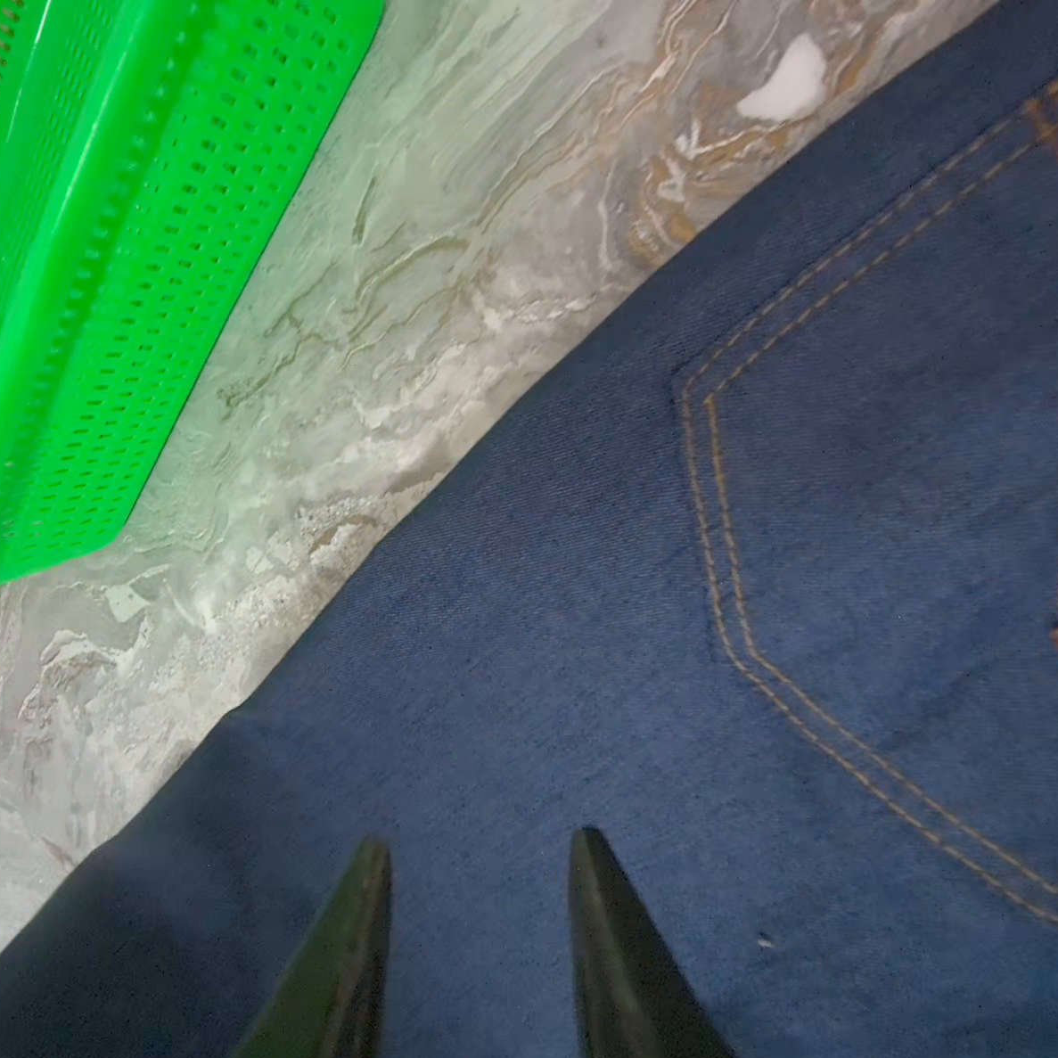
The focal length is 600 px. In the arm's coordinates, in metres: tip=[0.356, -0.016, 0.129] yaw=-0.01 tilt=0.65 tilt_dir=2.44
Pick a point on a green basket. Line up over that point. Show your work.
Green basket: pixel (18, 176)
Where the gripper would land: (632, 684)
Offset right in the picture ≈ -0.346 m
Offset up in the picture ≈ 0.217 m
Picture right, in the arm's axes = (cos(yaw), sin(yaw)) = (cos(-0.01), sin(-0.01)) = (1.000, -0.010)
Picture up, in the arm's axes = (-sin(yaw), cos(yaw)) = (0.010, 1.000)
Move = offset right * picture right + offset up * picture up = -0.346 * (1.000, -0.010) + 0.217 * (0.010, 1.000) = (-0.344, 0.220) m
Goal = tip + move = (0.356, -0.016) + (-0.344, 0.220) = (0.012, 0.204) m
Length of the move = sqrt((-0.344)^2 + 0.220^2) = 0.408 m
Already lined up (within 0.02 m)? 0.408 >= 0.02, so no
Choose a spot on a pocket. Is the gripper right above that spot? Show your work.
Pocket: pixel (998, 451)
Where the gripper would land: (632, 684)
Offset right in the picture ≈ 0.082 m
Offset up in the picture ≈ 0.062 m
Picture right, in the arm's axes = (cos(yaw), sin(yaw)) = (cos(-0.01), sin(-0.01)) = (1.000, -0.010)
Picture up, in the arm's axes = (-sin(yaw), cos(yaw)) = (0.010, 1.000)
Move = offset right * picture right + offset up * picture up = 0.082 * (1.000, -0.010) + 0.062 * (0.010, 1.000) = (0.083, 0.061) m
Goal = tip + move = (0.356, -0.016) + (0.083, 0.061) = (0.439, 0.045) m
Length of the move = sqrt(0.083^2 + 0.061^2) = 0.103 m
Lined up (within 0.02 m)? 0.103 >= 0.02, so no
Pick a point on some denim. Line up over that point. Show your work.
Denim: pixel (980, 398)
Where the gripper would land: (632, 684)
Offset right in the picture ≈ 0.078 m
Offset up in the picture ≈ 0.074 m
Picture right, in the arm's axes = (cos(yaw), sin(yaw)) = (cos(-0.01), sin(-0.01)) = (1.000, -0.010)
Picture up, in the arm's axes = (-sin(yaw), cos(yaw)) = (0.010, 1.000)
Move = offset right * picture right + offset up * picture up = 0.078 * (1.000, -0.010) + 0.074 * (0.010, 1.000) = (0.079, 0.073) m
Goal = tip + move = (0.356, -0.016) + (0.079, 0.073) = (0.435, 0.057) m
Length of the move = sqrt(0.079^2 + 0.073^2) = 0.108 m
Already lined up (within 0.02 m)? 0.108 >= 0.02, so no
